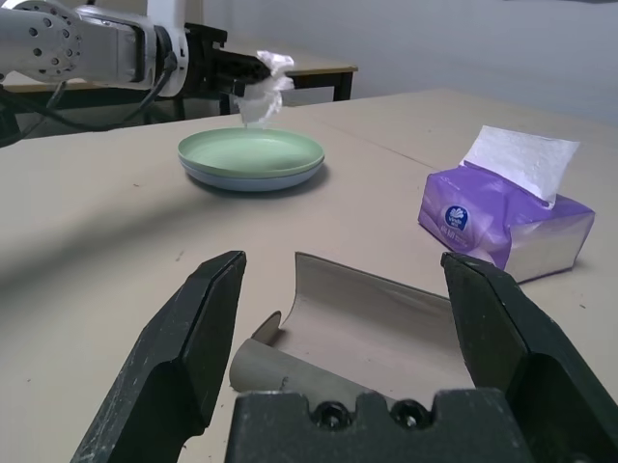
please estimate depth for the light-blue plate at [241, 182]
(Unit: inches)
roughly 16.7 inches
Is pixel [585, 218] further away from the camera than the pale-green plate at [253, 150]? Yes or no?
no
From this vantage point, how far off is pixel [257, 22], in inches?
roughly 84.8 inches
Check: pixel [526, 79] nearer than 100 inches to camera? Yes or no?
yes
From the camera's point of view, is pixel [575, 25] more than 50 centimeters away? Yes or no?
yes
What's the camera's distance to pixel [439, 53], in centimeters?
roughly 150.6 centimeters
